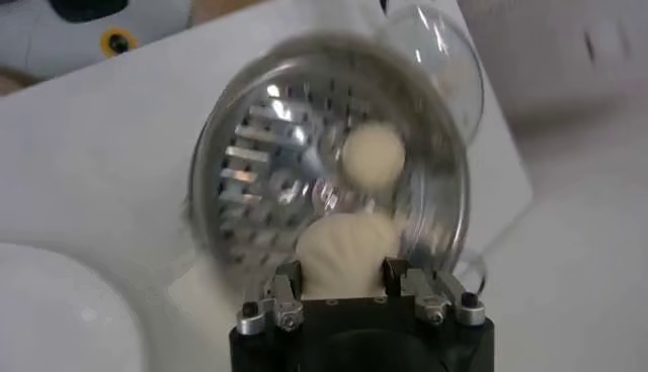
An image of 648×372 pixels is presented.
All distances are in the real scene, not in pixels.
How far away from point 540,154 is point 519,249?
444 millimetres

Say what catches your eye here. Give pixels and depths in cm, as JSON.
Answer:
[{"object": "steamer", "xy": [228, 203], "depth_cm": 33.6}]

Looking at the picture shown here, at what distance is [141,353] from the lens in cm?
41.3

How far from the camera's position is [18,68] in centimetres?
76.6

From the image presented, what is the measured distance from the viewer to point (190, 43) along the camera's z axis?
46.1 centimetres

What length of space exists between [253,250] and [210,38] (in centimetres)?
32.1

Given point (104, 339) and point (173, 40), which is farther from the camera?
point (173, 40)

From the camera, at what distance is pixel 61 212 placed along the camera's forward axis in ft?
1.29

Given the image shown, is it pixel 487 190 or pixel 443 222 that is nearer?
pixel 443 222

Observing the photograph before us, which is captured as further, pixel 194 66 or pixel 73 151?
pixel 194 66

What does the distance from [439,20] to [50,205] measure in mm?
696

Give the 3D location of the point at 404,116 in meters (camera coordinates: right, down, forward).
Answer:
(0.098, -0.095, 0.419)

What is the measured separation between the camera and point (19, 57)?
754 mm

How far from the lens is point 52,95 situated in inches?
15.31

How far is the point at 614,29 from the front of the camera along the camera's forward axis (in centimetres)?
72.7

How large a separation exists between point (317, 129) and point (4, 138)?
350 millimetres

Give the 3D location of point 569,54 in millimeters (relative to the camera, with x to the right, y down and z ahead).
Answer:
(597, -340, 811)

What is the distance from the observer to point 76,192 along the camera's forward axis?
1.316 ft
